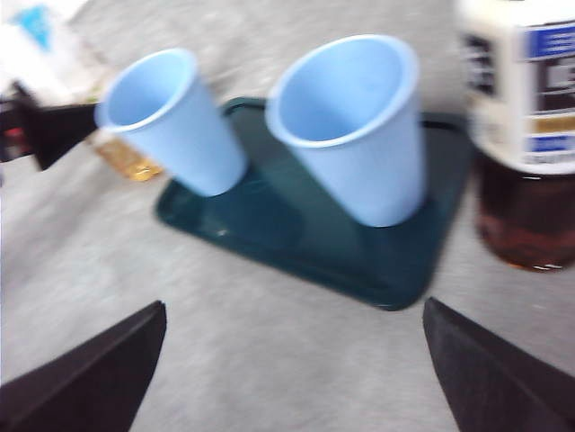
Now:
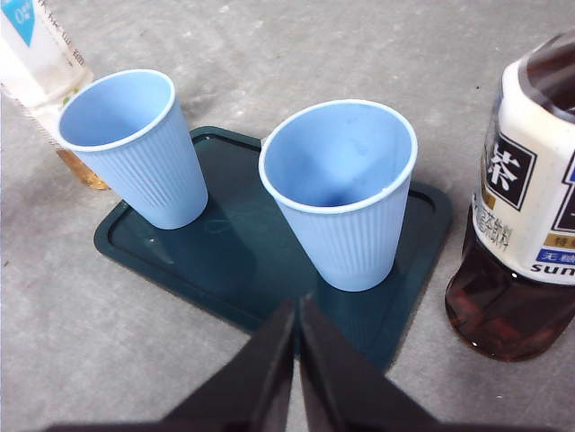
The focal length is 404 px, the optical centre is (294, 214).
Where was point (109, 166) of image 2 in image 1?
[149, 142]
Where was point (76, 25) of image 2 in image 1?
[111, 30]
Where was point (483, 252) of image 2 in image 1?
[486, 158]
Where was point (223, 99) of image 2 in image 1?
[249, 70]
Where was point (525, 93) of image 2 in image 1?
out of view
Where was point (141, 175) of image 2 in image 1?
[178, 147]
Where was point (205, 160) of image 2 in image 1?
[239, 129]
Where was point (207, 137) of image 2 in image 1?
[237, 108]
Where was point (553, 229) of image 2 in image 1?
[533, 113]
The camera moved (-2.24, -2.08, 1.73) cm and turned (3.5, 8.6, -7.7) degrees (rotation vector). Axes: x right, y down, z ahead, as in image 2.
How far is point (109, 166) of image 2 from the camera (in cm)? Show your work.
Match in image 1: (149, 142)
Lens distortion: small
Corrected for the turn = (149, 142) rotated by (-3.5, -8.6, 7.7) degrees = (89, 139)
Parallax in y = 139 - 166 = -27 px
Pixels from centre = 139 - 214 = -75 px
Depth = (focal length * move down - pixels from centre * move ahead) / parallax = (404 * (-2.08) - (-75) * 1.73) / (-27) = (-840.32 - (-129.75)) / (-27) = -710.57 / (-27) = 26.3 cm
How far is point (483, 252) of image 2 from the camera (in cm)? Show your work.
Match in image 1: (486, 158)
Lens distortion: small
Corrected for the turn = (486, 158) rotated by (-3.5, -8.6, 7.7) degrees = (419, 206)
Parallax in x = 419 - 483 = -64 px
Pixels from centre = 419 - 294 = 125 px
Depth = (focal length * move right - pixels from centre * move ahead) / parallax = (404 * (-2.24) - 125 * 1.73) / (-64) = (-904.96 - 216.25) / (-64) = -1121.21 / (-64) = 17.5 cm
